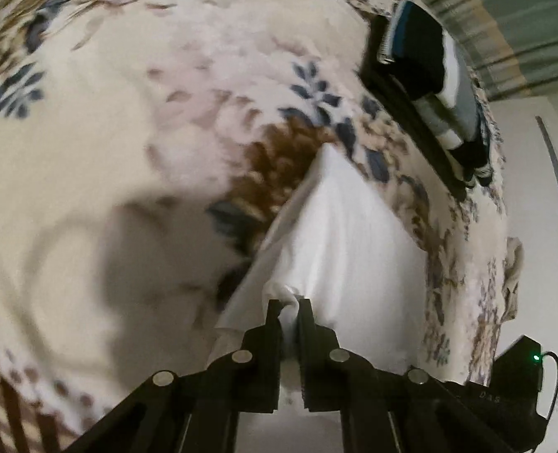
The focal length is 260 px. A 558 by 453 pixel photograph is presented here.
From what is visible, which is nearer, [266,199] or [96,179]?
[96,179]

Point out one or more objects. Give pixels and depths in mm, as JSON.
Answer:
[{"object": "floral bedspread", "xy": [118, 95], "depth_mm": 141}, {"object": "white cloth", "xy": [342, 248], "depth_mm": 188}]

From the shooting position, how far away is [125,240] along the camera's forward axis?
0.443 ft

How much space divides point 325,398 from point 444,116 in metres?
0.367

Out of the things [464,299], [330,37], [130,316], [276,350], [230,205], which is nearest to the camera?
[276,350]

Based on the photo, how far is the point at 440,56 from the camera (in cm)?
24.9

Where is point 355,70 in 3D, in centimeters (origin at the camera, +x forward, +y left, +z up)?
(28.7, -10.2, 21.6)

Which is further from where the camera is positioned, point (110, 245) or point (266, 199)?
point (266, 199)

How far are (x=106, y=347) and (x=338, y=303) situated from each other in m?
0.164

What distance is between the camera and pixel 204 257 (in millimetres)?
159

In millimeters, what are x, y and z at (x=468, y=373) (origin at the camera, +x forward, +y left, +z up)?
(372, -423, -322)

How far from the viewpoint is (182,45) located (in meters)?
0.170

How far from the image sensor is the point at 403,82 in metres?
0.258

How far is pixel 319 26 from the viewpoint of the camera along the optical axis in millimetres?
272

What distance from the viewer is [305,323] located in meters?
0.101

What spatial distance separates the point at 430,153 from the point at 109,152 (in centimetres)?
42.5

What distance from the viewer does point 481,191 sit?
488 millimetres

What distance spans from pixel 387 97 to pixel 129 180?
328 millimetres
